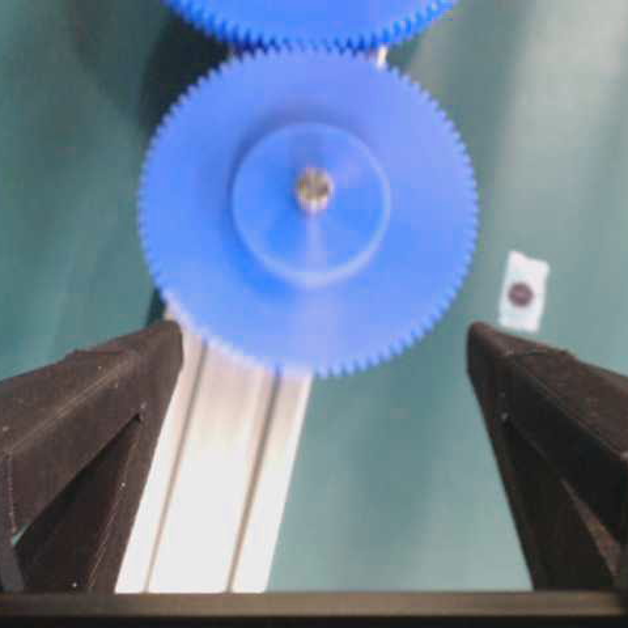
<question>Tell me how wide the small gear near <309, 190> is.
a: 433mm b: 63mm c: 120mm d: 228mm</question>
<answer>c</answer>
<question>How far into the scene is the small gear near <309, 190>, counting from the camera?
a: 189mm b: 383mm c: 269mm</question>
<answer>c</answer>
